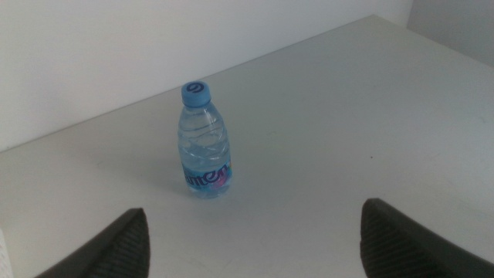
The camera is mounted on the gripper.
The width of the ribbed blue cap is three centimetres.
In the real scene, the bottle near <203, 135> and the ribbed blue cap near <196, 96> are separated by five centimetres, point to point.
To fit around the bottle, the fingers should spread six centimetres.
